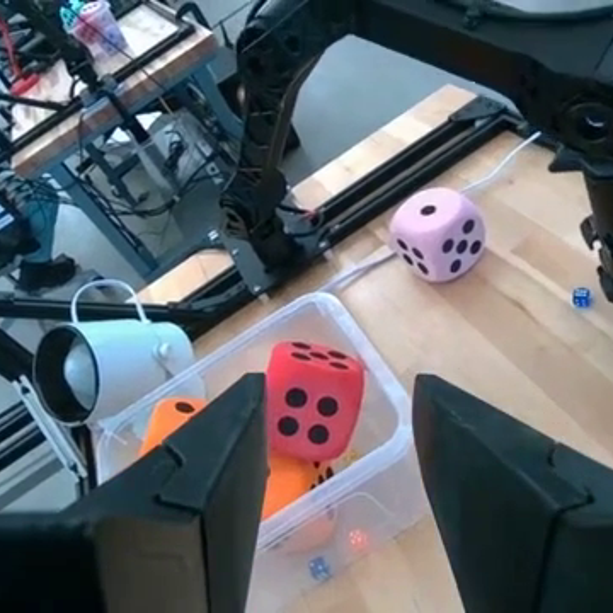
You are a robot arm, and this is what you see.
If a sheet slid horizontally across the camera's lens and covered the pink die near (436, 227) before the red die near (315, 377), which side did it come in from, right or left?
Right.
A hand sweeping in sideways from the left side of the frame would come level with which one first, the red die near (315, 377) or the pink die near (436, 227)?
The red die.
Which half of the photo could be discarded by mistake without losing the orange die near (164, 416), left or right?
Right.
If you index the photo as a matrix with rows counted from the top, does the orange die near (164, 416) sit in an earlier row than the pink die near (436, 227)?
No.
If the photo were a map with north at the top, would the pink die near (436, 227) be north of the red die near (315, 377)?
Yes.
